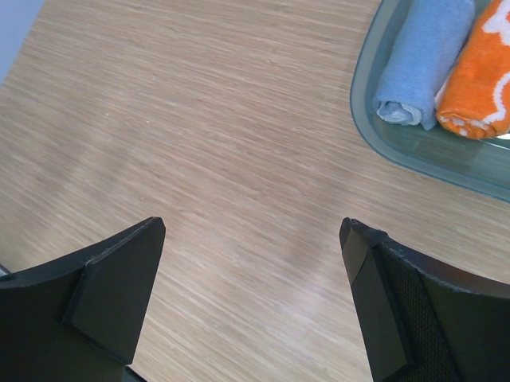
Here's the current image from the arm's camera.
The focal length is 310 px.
**Question:** How far left or right of the fingertips is the light blue towel at (433, 35)?
**Answer:** right 17.7 centimeters

**Question:** Measure the gap from the fingertips to the orange-print towel at (473, 111).
**Answer:** approx. 25.8 centimeters

**Question:** Sideways, where's the teal tray at (475, 165) compared to the fingertips?
**Answer:** right 23.4 centimeters

